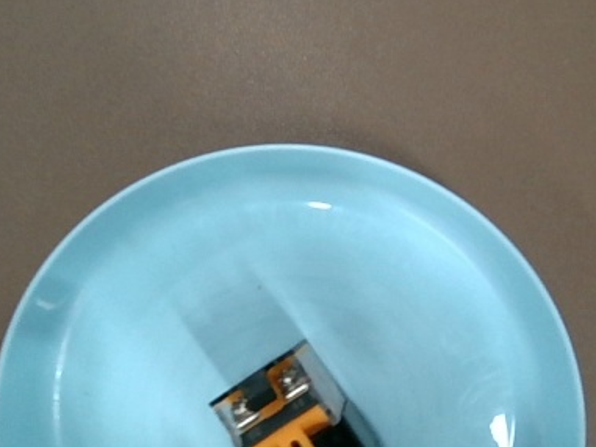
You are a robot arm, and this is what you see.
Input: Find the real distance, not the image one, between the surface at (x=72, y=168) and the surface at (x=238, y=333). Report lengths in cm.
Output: Approximately 7.7 cm.
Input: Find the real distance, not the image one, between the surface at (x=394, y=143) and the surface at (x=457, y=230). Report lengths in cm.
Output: Approximately 3.6 cm.
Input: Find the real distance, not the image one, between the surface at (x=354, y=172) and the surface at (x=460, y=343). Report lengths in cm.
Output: Approximately 6.5 cm.
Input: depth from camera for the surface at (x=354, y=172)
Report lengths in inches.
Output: Depth: 7.4 in.
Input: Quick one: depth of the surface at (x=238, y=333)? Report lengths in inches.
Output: The depth is 7.8 in.
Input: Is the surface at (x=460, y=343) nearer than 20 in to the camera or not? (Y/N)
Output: Y
